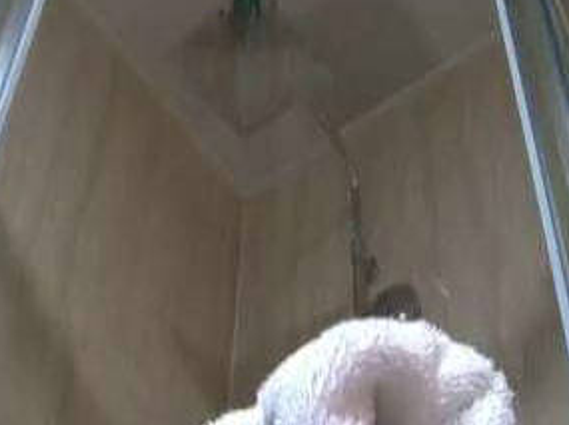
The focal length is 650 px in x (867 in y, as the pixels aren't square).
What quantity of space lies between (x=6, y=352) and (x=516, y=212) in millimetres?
883

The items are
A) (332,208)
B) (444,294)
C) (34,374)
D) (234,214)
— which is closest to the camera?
(34,374)

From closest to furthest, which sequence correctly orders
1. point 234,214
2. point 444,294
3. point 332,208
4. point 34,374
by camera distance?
point 34,374
point 444,294
point 332,208
point 234,214

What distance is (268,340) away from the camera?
1.423 m

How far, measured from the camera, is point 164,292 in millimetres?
1363

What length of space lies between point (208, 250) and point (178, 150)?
189 mm

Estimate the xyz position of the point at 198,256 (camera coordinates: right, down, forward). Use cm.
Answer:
(-19.3, 7.7, 149.1)

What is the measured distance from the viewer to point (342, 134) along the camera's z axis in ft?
5.019

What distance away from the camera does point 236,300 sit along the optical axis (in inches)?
60.97

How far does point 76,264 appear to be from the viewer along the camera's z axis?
3.910 ft

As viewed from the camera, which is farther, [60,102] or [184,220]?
[184,220]

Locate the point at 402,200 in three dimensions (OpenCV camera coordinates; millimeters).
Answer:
(243, -17, 1348)

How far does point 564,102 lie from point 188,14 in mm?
879

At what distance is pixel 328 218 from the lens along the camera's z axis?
1.464 m

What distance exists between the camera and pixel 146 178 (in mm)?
1417

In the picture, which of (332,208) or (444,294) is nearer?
(444,294)

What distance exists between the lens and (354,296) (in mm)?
1303

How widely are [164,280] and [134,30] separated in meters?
0.408

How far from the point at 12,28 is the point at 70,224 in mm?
605

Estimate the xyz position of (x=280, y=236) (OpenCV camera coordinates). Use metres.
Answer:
(-0.007, 0.044, 1.549)

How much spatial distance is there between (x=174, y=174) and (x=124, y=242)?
22.8cm

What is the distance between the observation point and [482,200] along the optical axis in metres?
1.230

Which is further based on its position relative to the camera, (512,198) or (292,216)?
(292,216)
